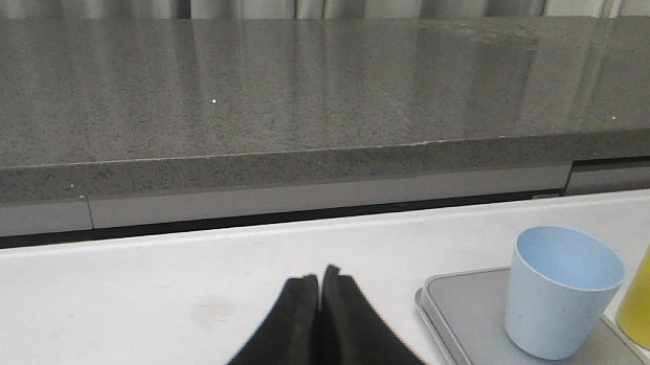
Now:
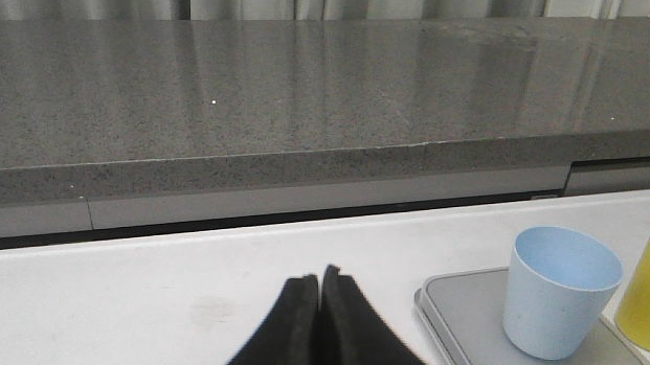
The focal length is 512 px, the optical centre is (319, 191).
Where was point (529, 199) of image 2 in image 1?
[530, 198]
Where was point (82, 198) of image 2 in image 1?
[82, 197]
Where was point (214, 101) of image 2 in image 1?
[214, 101]
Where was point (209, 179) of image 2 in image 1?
[210, 178]
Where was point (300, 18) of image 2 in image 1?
[301, 17]
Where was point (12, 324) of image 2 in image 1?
[12, 324]
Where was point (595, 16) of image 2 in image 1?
[595, 15]
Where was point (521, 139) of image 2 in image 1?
[522, 138]
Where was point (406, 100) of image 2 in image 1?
[407, 100]
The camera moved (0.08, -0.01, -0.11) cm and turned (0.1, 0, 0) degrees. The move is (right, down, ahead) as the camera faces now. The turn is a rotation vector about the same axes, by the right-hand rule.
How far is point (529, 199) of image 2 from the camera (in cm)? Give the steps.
In image 1: (530, 198)
Lens distortion: small
With the camera's turn undone = (530, 198) rotated by (-0.1, 0, 0) degrees = (530, 199)
Disparity in x = 530 - 529 = 1 px, too small to triangulate
Depth by eye: about 68.3 cm
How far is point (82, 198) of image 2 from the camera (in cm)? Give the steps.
In image 1: (82, 197)
Lens distortion: small
With the camera's turn undone = (82, 197) rotated by (-0.1, 0, 0) degrees = (82, 198)
Disparity in x = 82 - 82 = 0 px, too small to triangulate
Depth by eye: about 53.7 cm
